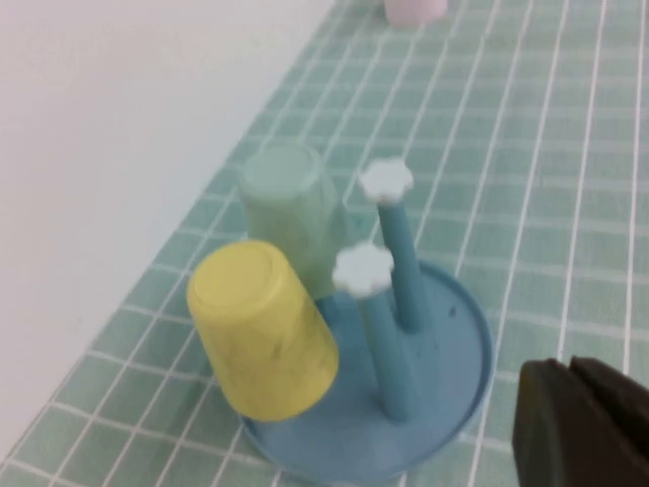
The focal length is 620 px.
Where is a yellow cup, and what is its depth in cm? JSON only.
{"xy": [269, 344], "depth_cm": 31.8}
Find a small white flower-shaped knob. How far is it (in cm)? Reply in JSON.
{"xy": [363, 268], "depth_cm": 30.6}
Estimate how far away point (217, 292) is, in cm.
31.6
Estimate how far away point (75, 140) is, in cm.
44.7
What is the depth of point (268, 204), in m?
0.36
